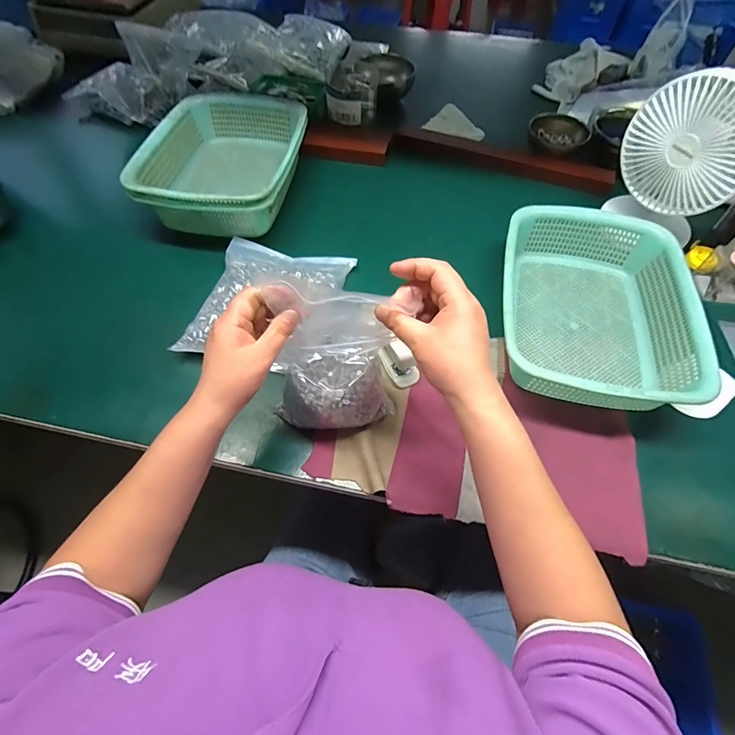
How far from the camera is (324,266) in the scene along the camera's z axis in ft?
1.893

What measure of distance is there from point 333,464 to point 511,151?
2.221 ft

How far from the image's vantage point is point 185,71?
2.555 feet

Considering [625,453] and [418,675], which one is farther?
[625,453]

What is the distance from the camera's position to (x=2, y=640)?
0.246 meters

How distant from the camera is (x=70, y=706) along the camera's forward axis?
0.643 feet

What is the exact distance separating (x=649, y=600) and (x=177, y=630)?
3.913 ft

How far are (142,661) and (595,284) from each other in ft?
2.131

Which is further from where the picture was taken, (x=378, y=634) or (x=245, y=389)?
(x=245, y=389)

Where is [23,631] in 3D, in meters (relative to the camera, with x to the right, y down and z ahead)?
(-0.218, 0.167, 0.252)

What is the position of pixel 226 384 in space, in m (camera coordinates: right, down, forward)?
(-0.117, 0.014, 0.330)

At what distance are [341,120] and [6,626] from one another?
0.823 m

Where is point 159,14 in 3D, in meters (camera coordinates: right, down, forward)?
(-0.479, -0.811, 0.913)

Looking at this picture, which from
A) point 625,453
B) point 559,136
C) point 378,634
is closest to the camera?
point 378,634

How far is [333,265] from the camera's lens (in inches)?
22.57

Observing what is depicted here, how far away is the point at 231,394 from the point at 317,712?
8.66 inches

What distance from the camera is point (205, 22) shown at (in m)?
0.843

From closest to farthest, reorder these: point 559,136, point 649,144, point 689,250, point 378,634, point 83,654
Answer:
point 83,654 → point 378,634 → point 649,144 → point 689,250 → point 559,136

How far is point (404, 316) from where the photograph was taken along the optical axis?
32.7 cm

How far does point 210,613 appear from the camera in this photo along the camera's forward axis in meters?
0.278

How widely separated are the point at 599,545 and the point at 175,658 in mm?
391

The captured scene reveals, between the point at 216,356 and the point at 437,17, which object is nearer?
the point at 216,356

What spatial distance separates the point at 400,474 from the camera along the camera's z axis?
43.7 centimetres
